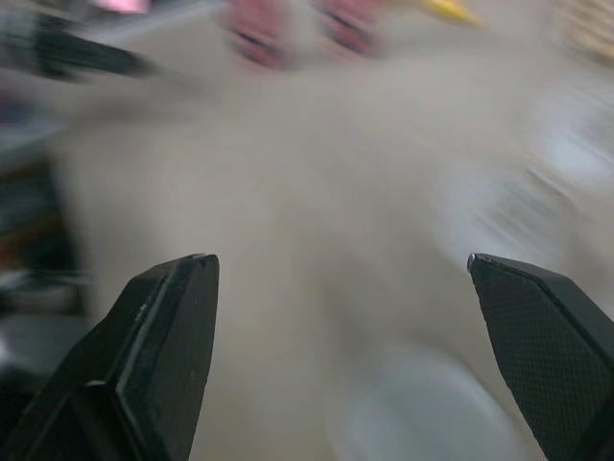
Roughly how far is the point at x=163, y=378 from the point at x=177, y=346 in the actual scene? Approximately 0.007 meters.
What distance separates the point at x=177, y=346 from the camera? Approximately 0.066 meters.
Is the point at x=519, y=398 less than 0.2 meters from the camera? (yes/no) Yes.
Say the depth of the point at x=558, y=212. Approximately 0.216 meters.
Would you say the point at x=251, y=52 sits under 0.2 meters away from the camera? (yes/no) No.
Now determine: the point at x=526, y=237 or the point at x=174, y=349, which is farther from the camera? The point at x=526, y=237.
